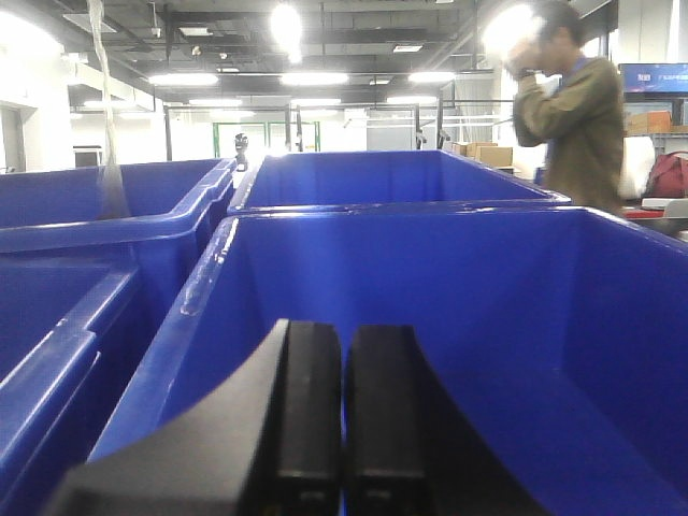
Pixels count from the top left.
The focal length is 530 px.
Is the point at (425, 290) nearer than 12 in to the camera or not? No.
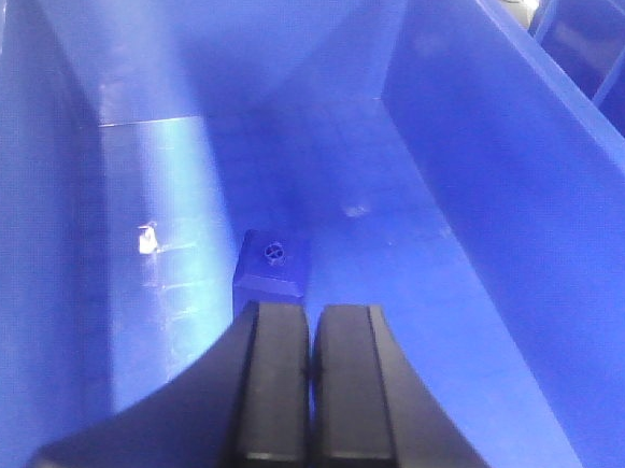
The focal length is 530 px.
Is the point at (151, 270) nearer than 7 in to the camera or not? No.
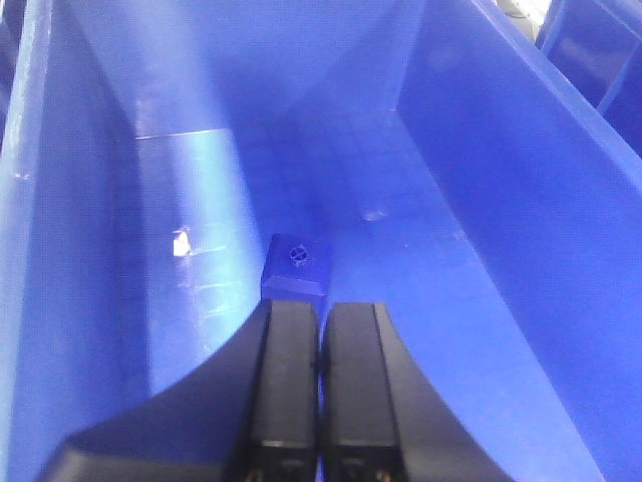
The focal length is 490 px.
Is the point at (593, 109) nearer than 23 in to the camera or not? Yes.
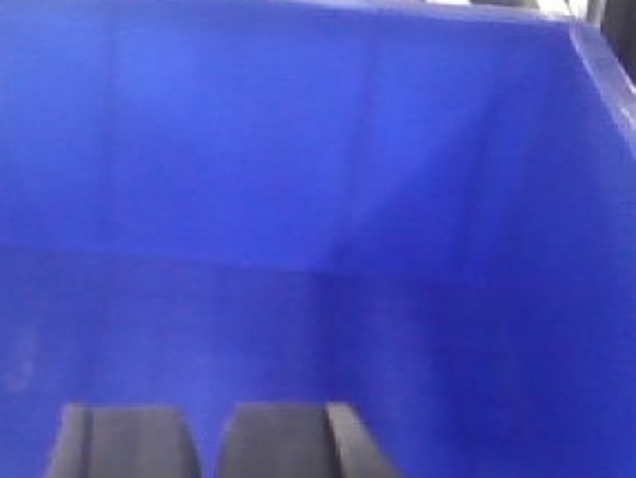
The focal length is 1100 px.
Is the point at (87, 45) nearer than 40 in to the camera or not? Yes.
